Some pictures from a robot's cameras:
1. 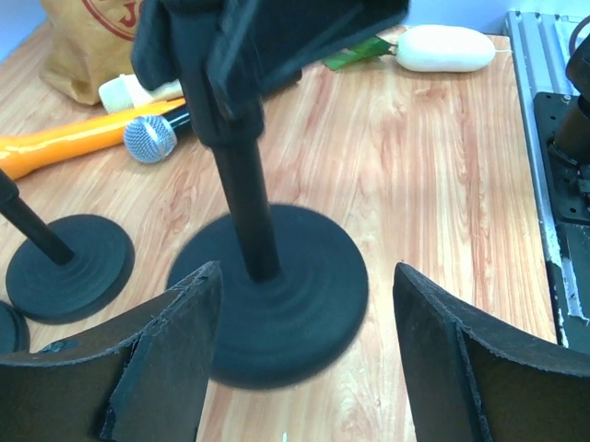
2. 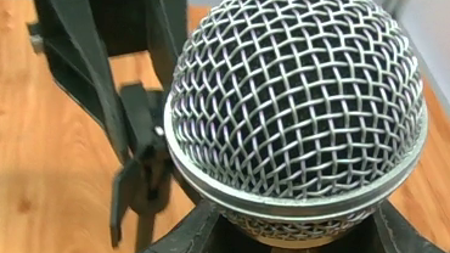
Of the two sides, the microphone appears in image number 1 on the left.
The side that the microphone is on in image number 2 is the right.
